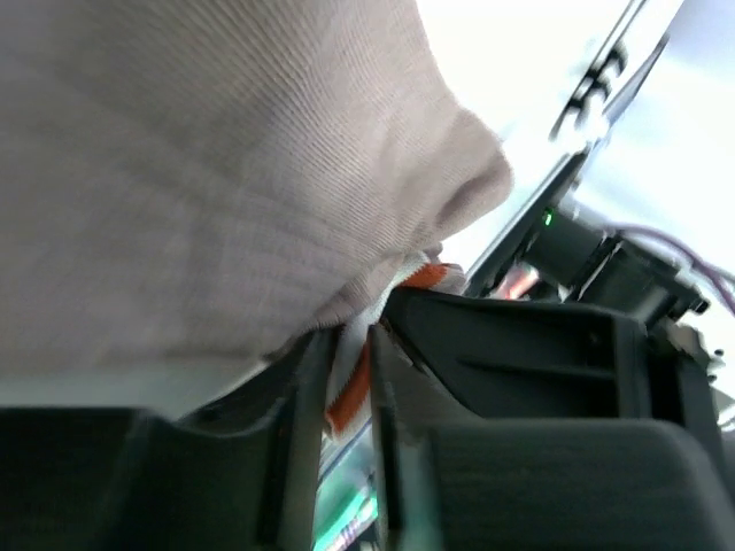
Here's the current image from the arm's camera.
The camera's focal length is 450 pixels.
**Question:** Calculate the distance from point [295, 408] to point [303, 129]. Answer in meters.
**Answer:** 0.051

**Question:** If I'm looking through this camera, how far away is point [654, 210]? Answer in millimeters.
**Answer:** 674

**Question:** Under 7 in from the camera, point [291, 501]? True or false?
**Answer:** true

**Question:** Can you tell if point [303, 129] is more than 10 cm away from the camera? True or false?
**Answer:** false

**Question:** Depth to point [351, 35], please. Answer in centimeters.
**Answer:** 8.0

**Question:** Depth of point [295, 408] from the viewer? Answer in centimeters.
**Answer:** 8.0

